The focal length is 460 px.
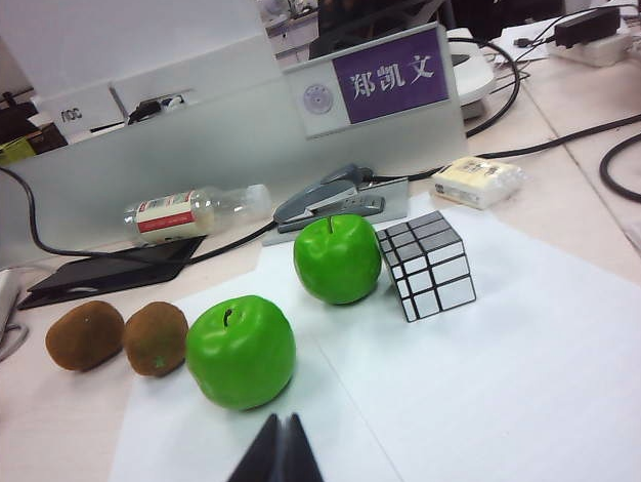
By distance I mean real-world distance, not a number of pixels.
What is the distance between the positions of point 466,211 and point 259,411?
0.945 ft

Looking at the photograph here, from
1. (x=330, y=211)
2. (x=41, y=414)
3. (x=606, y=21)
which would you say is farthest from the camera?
(x=606, y=21)

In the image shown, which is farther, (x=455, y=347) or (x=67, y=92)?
(x=67, y=92)

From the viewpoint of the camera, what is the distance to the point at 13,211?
2.504 feet

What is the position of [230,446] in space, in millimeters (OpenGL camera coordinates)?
(-63, -145, -332)

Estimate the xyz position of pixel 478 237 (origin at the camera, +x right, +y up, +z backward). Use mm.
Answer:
(150, 3, -439)

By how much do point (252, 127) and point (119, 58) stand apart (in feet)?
1.095

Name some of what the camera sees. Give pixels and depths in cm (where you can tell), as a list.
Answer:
- white paper sheet (505,374): 30.4 cm
- silver mirror cube (428,264)

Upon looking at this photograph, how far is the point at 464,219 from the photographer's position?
18.65 inches

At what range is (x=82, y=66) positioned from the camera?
81.8 cm

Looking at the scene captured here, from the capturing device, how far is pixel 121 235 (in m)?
0.755

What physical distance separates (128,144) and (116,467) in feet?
1.453

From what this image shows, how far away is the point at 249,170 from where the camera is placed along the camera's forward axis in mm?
646

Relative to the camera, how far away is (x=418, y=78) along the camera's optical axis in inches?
21.04

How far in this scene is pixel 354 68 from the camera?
0.540 meters

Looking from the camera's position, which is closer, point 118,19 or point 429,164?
point 429,164

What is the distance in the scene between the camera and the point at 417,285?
0.356m

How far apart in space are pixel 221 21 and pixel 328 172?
0.905ft
